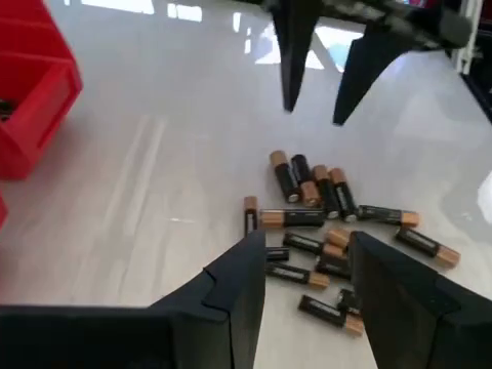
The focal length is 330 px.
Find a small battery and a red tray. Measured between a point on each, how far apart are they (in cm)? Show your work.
Small battery: at (385, 215), depth ≈ 26.1 cm
Red tray: at (5, 60), depth ≈ 25.3 cm
Gap in the image plane ≈ 31.8 cm
Depth gap = 26.1 - 25.3 = 0.8 cm
Total distance = sqrt(gap in the image plane^2 + depth gap^2) = sqrt(31.8^2 + 0.8^2) = 31.8 cm
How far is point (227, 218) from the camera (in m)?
0.249
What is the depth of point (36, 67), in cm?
25.7
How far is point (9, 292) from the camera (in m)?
0.192
